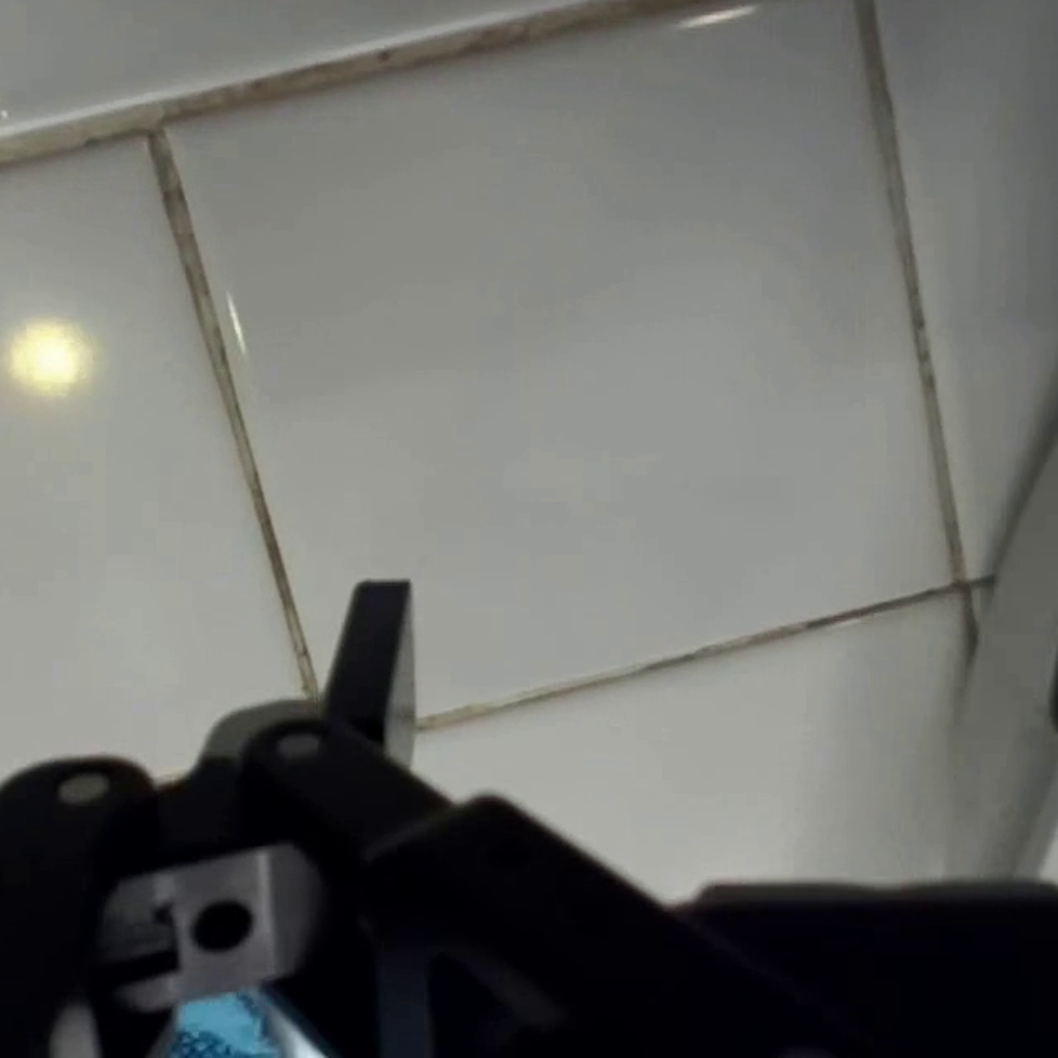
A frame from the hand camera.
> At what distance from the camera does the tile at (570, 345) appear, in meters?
0.198m
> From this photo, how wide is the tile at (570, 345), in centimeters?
10.9cm
